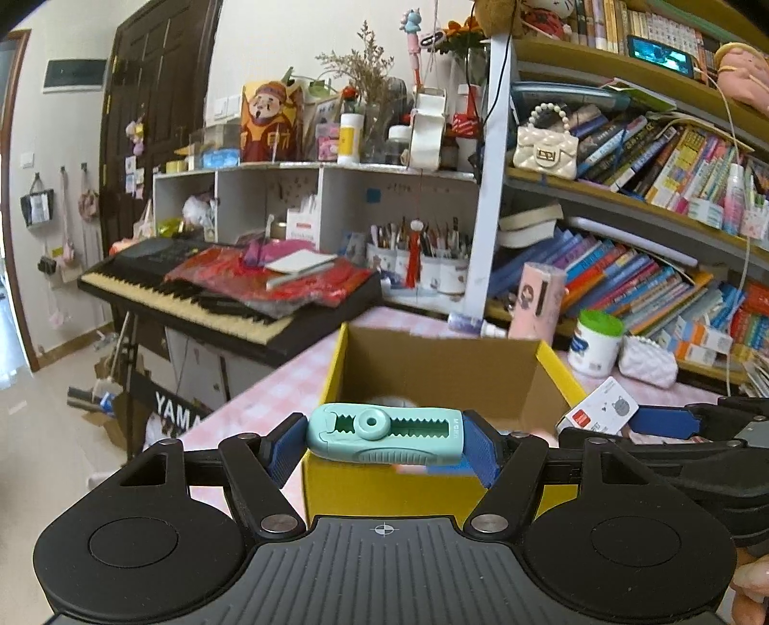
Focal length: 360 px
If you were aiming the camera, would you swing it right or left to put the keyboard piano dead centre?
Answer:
Left
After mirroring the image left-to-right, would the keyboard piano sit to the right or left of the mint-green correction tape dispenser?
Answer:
Right
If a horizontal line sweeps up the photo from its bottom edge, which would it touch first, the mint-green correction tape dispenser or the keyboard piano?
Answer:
The mint-green correction tape dispenser
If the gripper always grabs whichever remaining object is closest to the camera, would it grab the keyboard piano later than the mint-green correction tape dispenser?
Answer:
Yes
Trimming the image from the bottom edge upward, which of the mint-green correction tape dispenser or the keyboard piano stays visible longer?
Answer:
The keyboard piano
